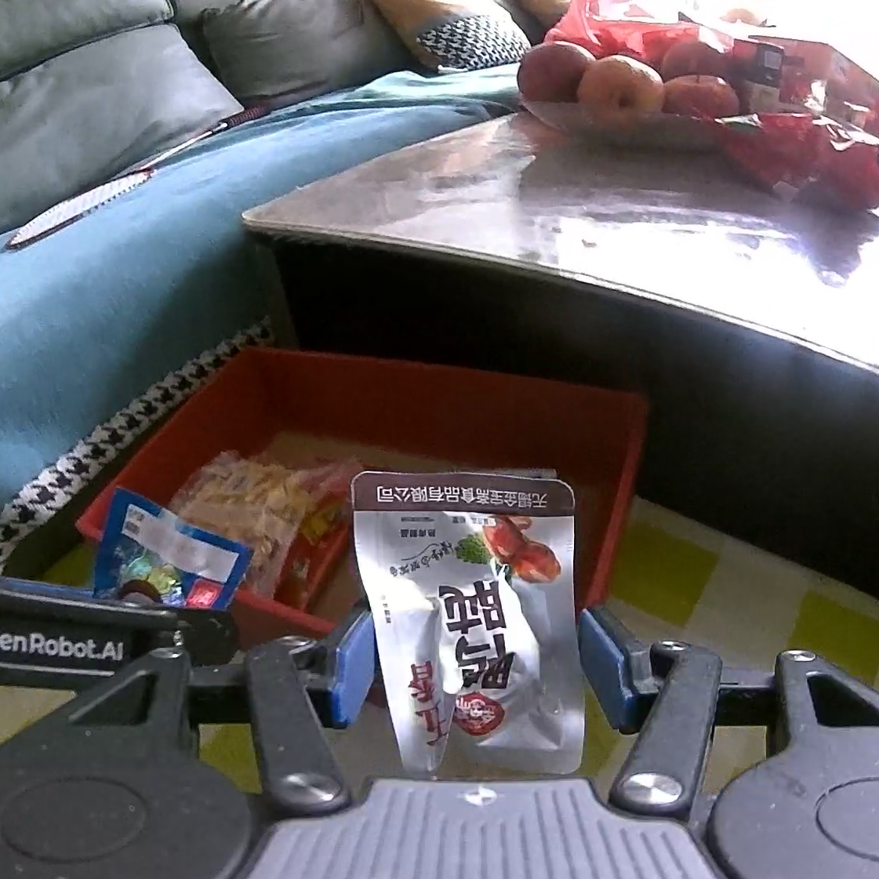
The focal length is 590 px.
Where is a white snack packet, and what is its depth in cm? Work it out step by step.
Location: (466, 559)
Endpoints: (461, 473), (475, 762)
Apparent size = √((475 - 461)² + (762 - 473)²) = 289 px
Real size ≈ 7.1 cm
Depth = focal length · real size / apparent size = 590 · 7.1 / 289 = 14.5 cm
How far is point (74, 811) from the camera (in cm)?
4.4
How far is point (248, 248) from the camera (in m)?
0.39
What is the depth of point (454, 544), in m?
0.14
